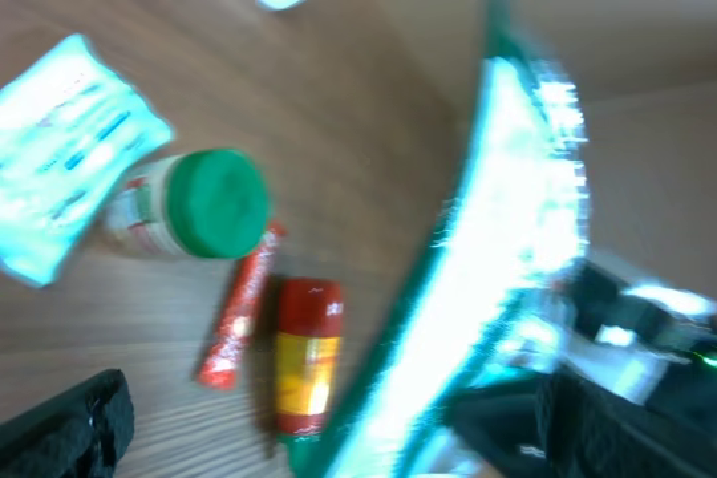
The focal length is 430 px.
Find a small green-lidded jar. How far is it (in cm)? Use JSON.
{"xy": [187, 210], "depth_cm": 23.1}
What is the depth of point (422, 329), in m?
0.158
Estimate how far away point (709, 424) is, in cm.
25.7
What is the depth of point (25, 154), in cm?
21.3
